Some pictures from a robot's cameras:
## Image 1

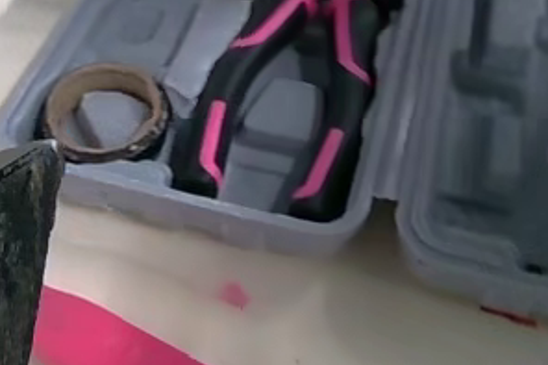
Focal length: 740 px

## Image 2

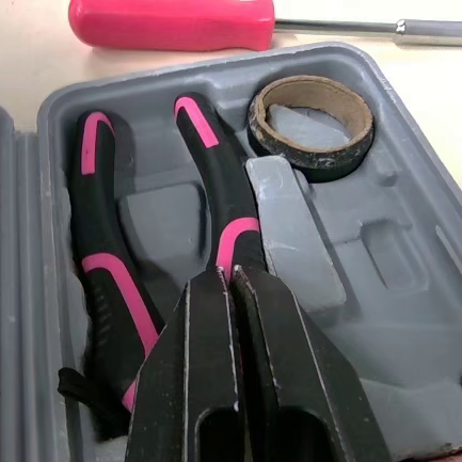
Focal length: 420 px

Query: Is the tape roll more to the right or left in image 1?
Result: left
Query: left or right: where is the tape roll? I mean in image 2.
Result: right
